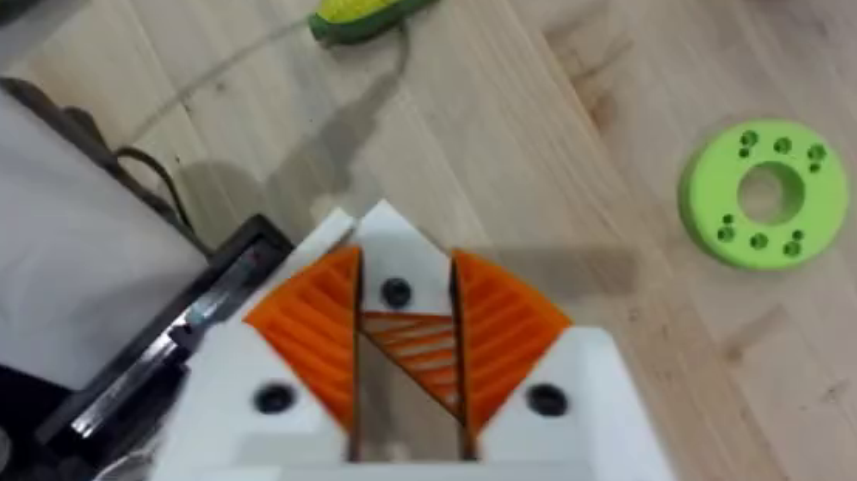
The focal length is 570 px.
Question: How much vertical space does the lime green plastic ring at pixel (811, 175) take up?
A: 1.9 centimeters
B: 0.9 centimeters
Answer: A: 1.9 centimeters

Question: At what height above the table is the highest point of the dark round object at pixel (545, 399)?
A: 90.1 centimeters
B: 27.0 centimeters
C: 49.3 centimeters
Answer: B: 27.0 centimeters

